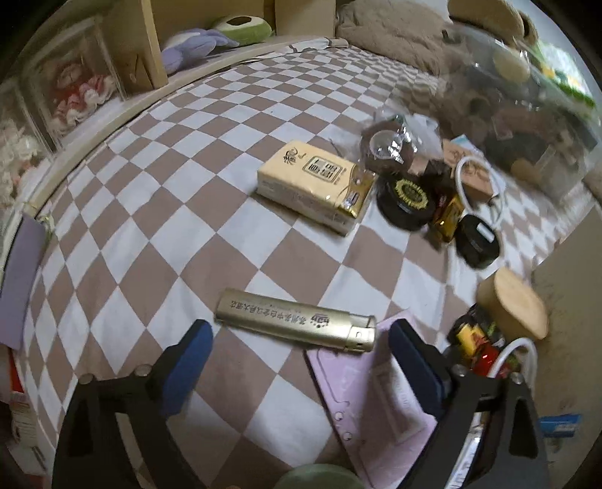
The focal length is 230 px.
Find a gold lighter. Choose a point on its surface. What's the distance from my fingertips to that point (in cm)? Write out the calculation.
Where the fingertips would meet: pixel (298, 318), depth ≈ 13.1 cm
Gold lighter: pixel (297, 320), depth ≈ 11.1 cm
Ahead = object depth − fingertip depth = 11.1 − 13.1 = -2.0 cm
Right of the fingertips ≈ 0.0 cm
Down from the fingertips ≈ -0.4 cm
Distance = √(ahead² + right² + down²) = √((-2.0)² + 0.0² + (-0.4)²) = 2.0 cm
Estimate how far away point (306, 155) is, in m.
0.155
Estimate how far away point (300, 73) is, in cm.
33.0
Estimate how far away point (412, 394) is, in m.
0.099
